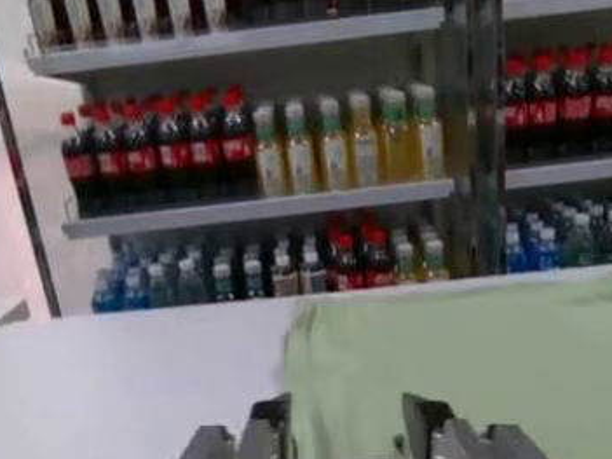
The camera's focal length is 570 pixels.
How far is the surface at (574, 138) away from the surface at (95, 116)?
About 106 centimetres
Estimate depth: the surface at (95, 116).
About 126 centimetres
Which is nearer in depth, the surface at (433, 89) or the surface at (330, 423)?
The surface at (330, 423)
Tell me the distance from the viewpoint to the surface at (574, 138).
About 129 centimetres
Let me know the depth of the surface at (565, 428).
About 31 centimetres
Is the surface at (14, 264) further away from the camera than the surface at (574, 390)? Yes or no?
Yes
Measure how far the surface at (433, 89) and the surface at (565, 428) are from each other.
About 110 centimetres
